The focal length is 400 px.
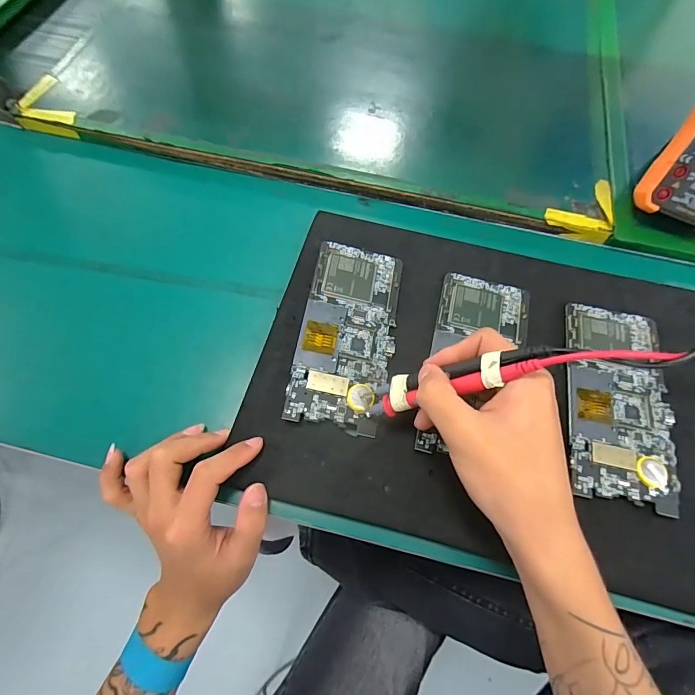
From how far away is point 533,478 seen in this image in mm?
200

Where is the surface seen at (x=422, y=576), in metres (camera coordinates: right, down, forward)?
(0.073, 0.221, 0.385)

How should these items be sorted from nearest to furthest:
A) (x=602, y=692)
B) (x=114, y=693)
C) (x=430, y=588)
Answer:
(x=602, y=692) < (x=114, y=693) < (x=430, y=588)

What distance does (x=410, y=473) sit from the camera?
276 millimetres

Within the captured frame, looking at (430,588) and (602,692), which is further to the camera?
(430,588)

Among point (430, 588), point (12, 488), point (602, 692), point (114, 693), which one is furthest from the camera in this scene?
point (12, 488)

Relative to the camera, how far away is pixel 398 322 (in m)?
0.323

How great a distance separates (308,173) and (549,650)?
405 millimetres

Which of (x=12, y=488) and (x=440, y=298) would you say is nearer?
(x=440, y=298)

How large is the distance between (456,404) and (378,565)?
0.275 m

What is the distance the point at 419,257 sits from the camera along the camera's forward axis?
349 mm

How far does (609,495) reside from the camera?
0.266 m

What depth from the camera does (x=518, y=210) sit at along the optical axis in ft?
1.222

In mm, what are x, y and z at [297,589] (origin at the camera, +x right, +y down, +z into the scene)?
(-123, 592, 975)

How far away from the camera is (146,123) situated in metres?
0.417

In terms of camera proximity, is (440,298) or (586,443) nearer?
(586,443)

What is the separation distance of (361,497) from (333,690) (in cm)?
24.4

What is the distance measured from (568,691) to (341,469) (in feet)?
0.546

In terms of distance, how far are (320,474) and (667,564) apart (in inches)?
9.10

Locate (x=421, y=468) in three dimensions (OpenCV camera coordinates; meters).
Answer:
(0.052, 0.084, 0.277)

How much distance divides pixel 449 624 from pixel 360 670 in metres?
0.099

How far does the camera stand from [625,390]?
30.0 cm

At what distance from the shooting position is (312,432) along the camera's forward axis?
0.286 m
